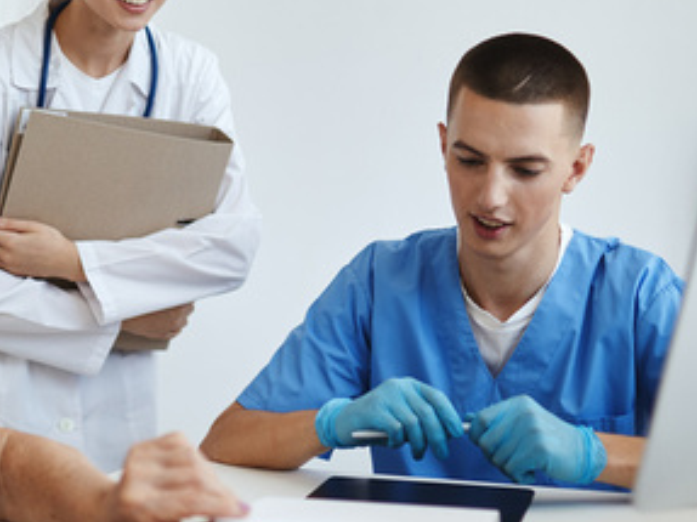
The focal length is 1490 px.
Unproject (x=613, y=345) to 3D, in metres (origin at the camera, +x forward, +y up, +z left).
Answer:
(1.76, -0.10, -0.31)

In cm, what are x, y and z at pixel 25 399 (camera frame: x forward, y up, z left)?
(206, -19, 45)

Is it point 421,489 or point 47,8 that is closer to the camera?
point 421,489

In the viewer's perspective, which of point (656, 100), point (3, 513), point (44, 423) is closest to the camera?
point (3, 513)

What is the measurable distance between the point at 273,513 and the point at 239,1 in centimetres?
161

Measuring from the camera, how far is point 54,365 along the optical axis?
206 cm

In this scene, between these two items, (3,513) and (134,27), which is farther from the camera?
(134,27)

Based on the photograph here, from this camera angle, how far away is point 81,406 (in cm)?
213

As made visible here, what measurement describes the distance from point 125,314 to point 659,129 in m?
0.95

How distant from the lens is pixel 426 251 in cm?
185

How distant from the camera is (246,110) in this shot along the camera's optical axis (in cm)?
265

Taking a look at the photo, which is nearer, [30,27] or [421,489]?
[421,489]

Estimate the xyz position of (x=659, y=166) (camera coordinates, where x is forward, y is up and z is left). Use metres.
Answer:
(2.45, 0.15, -0.50)

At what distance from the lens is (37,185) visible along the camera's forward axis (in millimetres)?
1940

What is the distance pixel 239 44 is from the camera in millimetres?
2659

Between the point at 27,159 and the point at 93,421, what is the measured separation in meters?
0.45

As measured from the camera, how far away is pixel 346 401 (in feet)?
5.18

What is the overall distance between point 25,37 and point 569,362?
0.90 metres

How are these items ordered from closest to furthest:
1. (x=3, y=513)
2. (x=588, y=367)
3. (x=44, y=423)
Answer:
1. (x=3, y=513)
2. (x=588, y=367)
3. (x=44, y=423)

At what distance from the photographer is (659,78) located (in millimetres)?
2441

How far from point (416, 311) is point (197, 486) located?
26.8 inches

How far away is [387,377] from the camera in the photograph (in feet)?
5.85

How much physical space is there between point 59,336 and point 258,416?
1.50 feet
